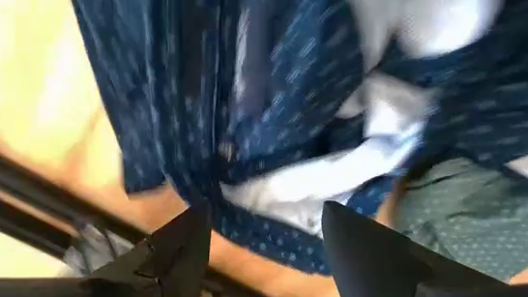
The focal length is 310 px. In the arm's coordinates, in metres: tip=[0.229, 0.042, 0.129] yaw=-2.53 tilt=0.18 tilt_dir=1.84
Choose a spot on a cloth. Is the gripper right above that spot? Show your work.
Cloth: pixel (468, 211)
Spot straight below the gripper: (259, 112)
Offset right in the picture: about 0.160 m
Offset up in the picture: about -0.080 m
Picture right, in the arm's axes = (cos(yaw), sin(yaw)) = (cos(-2.53), sin(-2.53)) = (-0.819, -0.574)
Picture up, in the arm's axes = (-sin(yaw), cos(yaw)) = (0.574, -0.819)
Move = offset right * picture right + offset up * picture up = 0.160 * (-0.819, -0.574) + (-0.080) * (0.574, -0.819) = (-0.177, -0.026) m
New position = tip + move = (0.229, 0.042) + (-0.177, -0.026) = (0.052, 0.016) m
Distance to move = sqrt((-0.177)^2 + (-0.026)^2) = 0.179 m
Lined up (within 0.02 m)? 0.179 >= 0.02, so no
